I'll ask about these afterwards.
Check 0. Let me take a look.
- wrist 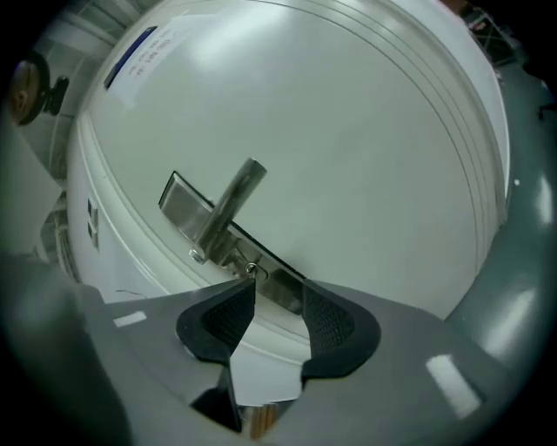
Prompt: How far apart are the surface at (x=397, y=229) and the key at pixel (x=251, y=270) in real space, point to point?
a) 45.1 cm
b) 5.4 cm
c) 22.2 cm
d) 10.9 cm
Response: c

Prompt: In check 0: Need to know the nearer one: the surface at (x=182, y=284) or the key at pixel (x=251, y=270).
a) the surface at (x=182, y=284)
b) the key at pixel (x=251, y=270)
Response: b

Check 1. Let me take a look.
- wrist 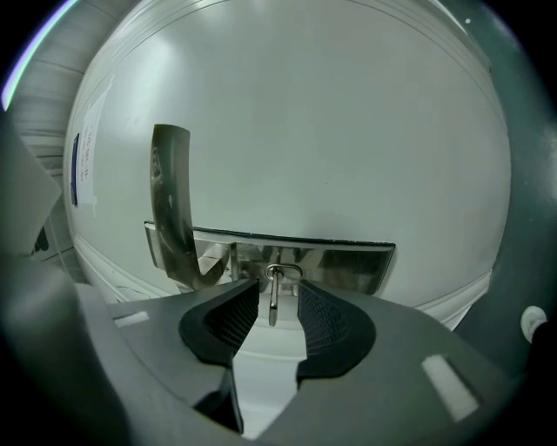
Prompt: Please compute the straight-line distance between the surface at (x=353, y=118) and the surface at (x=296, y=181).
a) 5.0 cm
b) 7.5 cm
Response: b

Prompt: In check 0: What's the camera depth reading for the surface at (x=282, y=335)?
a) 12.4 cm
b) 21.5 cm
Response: b

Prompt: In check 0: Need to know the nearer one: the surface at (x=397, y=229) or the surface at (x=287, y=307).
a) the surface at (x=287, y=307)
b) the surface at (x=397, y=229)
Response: b

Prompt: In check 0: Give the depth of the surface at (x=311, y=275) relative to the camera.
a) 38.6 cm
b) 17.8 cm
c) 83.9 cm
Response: b

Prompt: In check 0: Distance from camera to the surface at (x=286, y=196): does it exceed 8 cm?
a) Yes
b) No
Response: a

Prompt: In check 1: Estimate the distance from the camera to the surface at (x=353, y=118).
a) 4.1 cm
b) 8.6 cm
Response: b

